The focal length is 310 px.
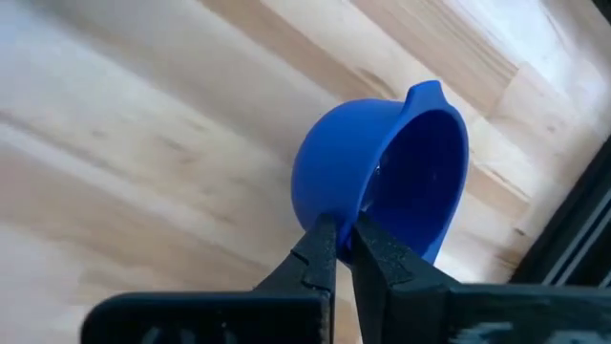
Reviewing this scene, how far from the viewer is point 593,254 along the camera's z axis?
0.757 feet

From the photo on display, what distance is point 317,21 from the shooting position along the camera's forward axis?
15.8 cm

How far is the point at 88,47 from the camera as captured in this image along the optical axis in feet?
0.447

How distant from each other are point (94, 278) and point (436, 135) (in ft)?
0.609

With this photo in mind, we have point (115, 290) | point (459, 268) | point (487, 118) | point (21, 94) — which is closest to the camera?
point (21, 94)

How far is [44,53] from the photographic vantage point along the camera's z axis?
0.133 metres

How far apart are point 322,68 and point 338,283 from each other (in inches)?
4.47

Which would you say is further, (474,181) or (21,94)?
(474,181)

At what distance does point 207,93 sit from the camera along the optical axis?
0.153m

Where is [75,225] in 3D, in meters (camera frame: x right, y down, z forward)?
(-0.116, 0.025, 0.152)

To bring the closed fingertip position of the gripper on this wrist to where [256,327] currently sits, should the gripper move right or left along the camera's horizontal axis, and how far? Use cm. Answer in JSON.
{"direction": "left", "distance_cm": 1.7}

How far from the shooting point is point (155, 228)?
162 millimetres

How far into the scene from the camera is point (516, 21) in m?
0.187

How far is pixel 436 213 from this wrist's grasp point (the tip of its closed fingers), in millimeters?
65

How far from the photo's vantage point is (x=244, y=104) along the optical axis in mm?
159

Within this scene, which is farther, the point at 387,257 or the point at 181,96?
the point at 181,96

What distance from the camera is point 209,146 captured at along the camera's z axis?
0.522ft

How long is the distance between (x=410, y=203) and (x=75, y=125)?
6.49 inches

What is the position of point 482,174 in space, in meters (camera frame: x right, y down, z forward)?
(0.115, 0.000, 0.207)

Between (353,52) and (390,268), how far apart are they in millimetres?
132

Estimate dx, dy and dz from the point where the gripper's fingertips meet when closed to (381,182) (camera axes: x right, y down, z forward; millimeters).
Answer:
(27, -14, 57)

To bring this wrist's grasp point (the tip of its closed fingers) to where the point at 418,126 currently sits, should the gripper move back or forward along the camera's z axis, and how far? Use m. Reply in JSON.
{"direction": "forward", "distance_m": 0.033}

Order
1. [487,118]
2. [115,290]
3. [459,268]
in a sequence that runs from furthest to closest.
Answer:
1. [459,268]
2. [487,118]
3. [115,290]

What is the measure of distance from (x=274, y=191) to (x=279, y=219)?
17 mm

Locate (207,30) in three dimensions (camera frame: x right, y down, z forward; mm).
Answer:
(-49, -68, 147)

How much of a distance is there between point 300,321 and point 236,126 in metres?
0.137
